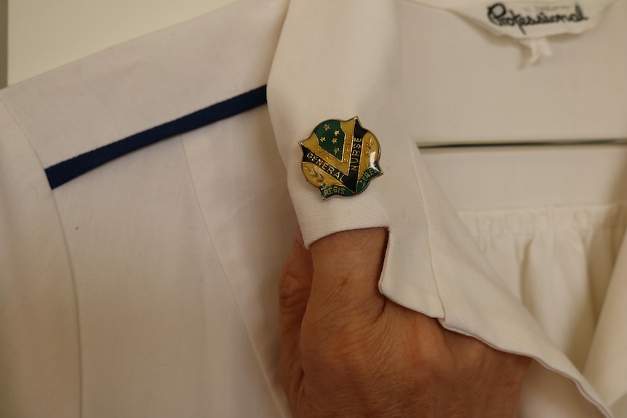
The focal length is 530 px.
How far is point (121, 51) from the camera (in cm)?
19.8
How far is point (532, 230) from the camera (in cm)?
25.8
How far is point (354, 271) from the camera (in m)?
0.177
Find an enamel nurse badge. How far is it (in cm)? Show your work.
Pixel: (340, 158)
Edges: (302, 171), (378, 143)
Size in pixels = √((378 - 302)² + (171 - 143)²) = 81 px
True size ≈ 2.7 cm
Depth = focal length × true size / size in pixels = 530 × 2.7 / 81 = 17.7 cm
